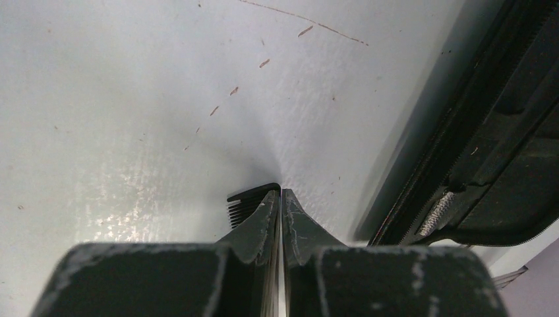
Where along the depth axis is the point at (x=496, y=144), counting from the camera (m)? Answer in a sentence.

The range from the camera to the point at (x=496, y=144) is 0.198 m.

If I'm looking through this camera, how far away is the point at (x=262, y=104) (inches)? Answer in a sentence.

The point at (x=262, y=104) lies at roughly 4.6 in from the camera.

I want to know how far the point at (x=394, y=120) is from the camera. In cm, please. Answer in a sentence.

In this image, the depth of the point at (x=394, y=120) is roughly 15.6 cm.

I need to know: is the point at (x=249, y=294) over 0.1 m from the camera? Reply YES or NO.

NO.

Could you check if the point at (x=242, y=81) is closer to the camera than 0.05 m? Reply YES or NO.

NO.

